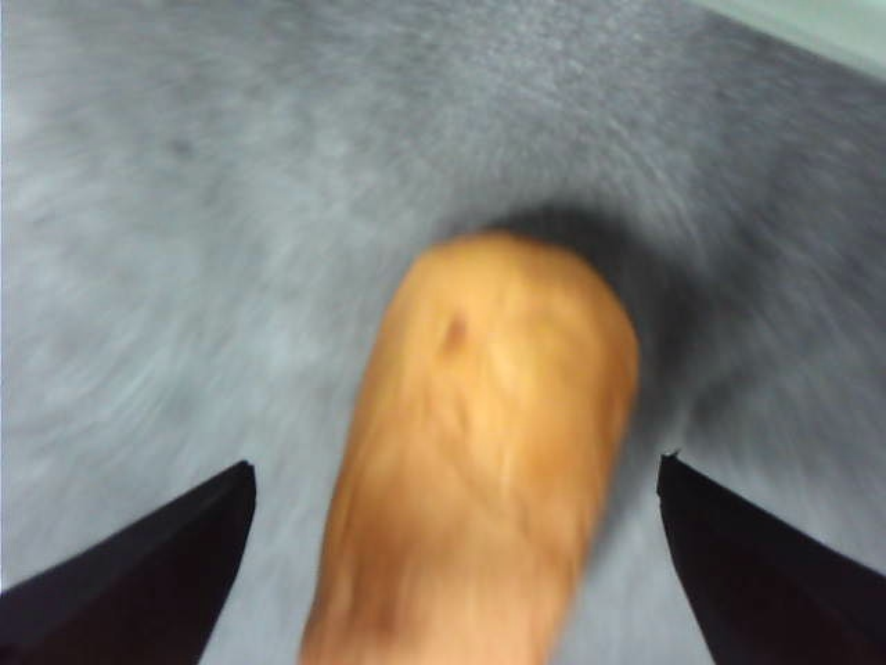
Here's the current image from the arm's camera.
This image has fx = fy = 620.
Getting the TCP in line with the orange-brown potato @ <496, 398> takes 5 mm to the right and 28 mm up.
